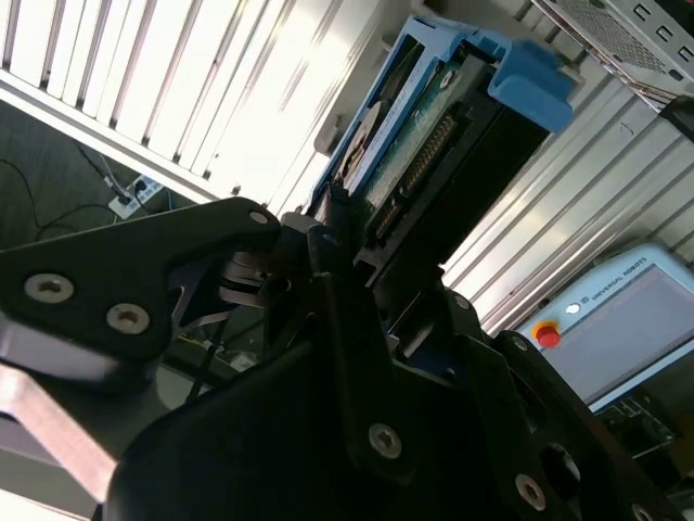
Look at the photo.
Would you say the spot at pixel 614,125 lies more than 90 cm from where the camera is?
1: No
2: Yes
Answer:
1
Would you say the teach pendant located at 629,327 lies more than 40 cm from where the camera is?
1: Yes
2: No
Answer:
1
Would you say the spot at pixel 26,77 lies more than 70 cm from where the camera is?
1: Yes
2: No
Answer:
2
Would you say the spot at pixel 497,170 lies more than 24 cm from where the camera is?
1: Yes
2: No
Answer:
2
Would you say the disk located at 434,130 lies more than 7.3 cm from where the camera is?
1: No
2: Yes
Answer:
2
